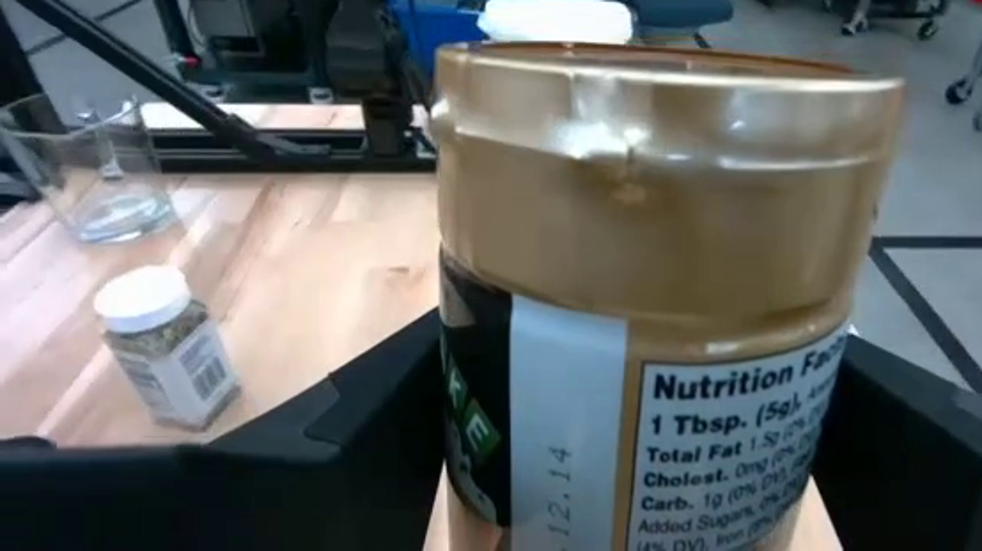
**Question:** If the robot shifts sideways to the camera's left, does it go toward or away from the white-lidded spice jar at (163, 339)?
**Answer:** Toward

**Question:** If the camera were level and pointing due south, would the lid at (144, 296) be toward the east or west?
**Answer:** East

